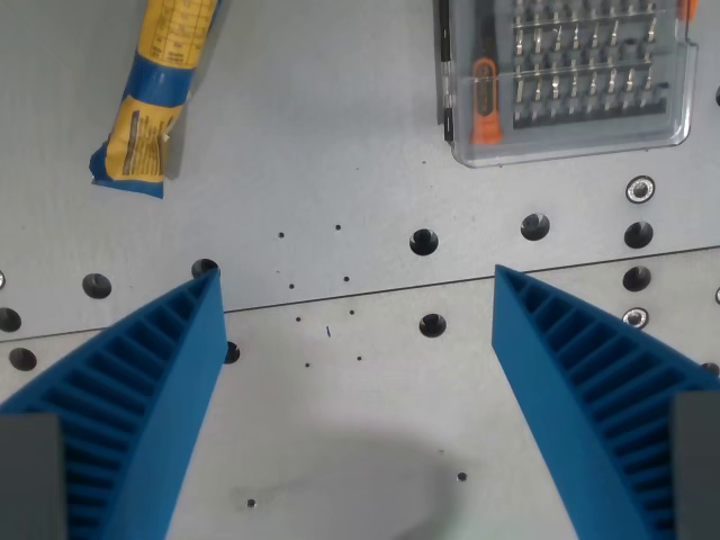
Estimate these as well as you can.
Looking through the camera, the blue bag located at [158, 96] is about 361 mm away.
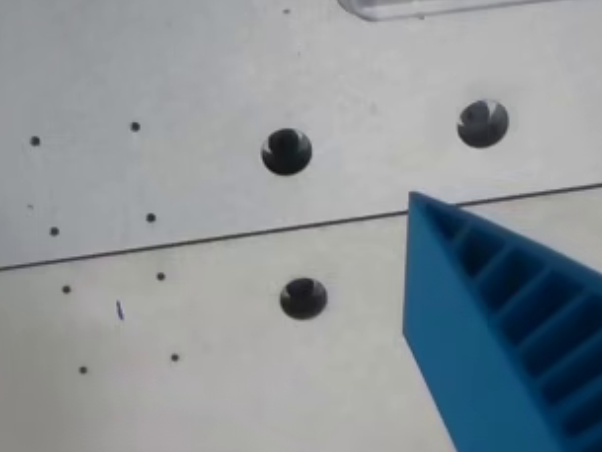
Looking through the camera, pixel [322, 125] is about 434 mm away.
